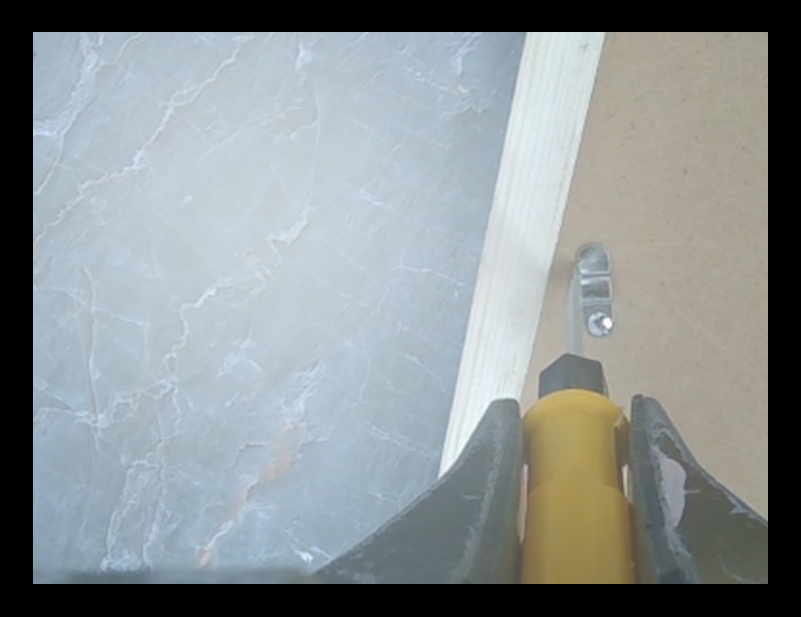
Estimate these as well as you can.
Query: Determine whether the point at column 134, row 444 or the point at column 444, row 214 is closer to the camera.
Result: the point at column 444, row 214
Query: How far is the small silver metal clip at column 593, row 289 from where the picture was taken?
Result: 19.4 centimeters
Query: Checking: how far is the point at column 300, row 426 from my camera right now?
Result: 24.3 centimeters
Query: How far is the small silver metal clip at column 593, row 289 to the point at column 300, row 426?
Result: 9.4 centimeters
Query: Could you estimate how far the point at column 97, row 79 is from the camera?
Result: 22.8 centimeters
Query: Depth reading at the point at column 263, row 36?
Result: 21.1 centimeters
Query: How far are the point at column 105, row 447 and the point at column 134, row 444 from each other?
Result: 0.9 centimeters
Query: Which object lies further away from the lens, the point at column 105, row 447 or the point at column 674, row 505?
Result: the point at column 105, row 447
